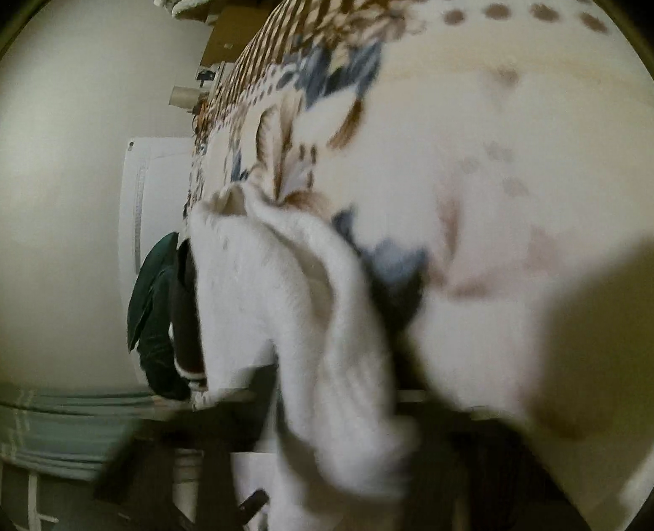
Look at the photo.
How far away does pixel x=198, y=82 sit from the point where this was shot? Approx. 1.234 metres
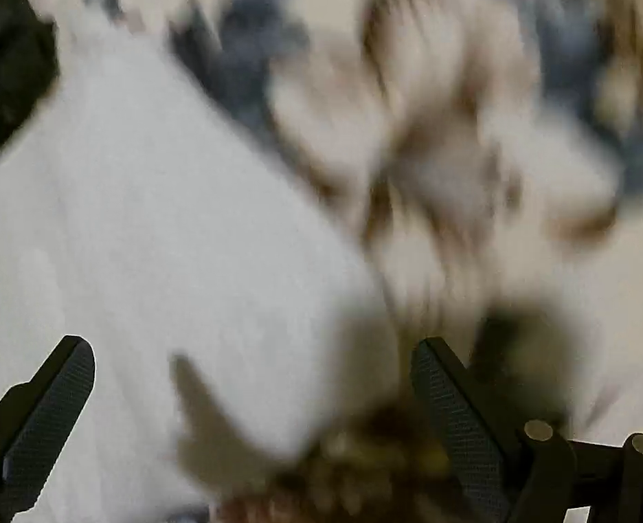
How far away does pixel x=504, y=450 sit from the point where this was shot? Approx. 0.072 metres
